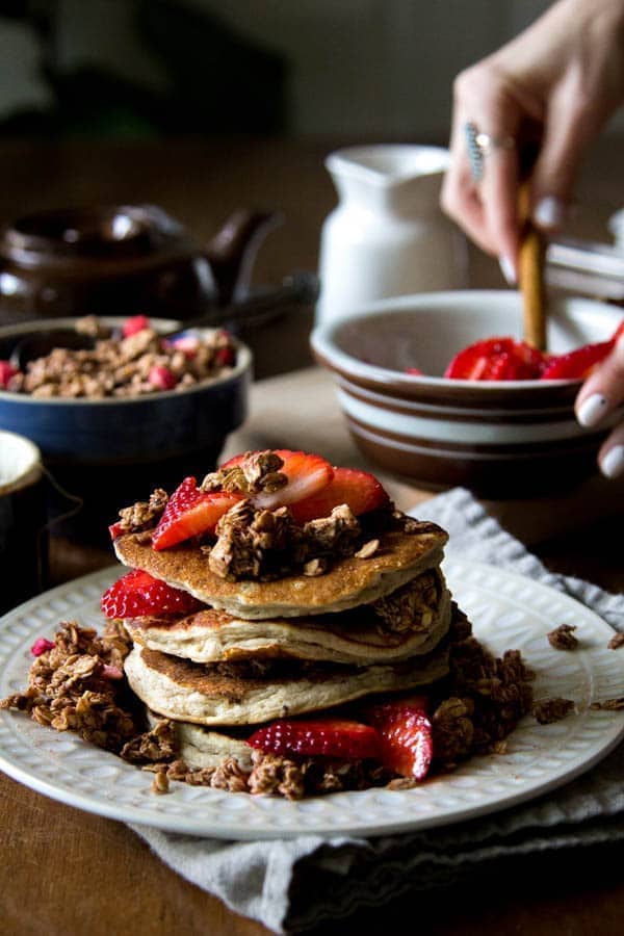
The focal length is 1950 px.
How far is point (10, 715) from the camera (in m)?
0.715
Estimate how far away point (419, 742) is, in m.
0.679
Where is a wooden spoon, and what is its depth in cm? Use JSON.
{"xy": [533, 276], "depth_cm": 104.7}
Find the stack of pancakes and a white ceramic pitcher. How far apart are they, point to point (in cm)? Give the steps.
Stack of pancakes: pixel (286, 637), depth: about 68.5 cm
White ceramic pitcher: pixel (387, 229), depth: about 121.7 cm
Offset across the image: about 21.6 cm
Depth offset = 121.7 - 68.5 = 53.2 cm
Straight-line distance = sqrt(offset across the image^2 + depth offset^2) = sqrt(21.6^2 + 53.2^2) = 57.4 cm
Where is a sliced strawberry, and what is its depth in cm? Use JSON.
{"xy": [318, 738], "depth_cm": 68.0}
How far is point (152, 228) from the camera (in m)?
1.194
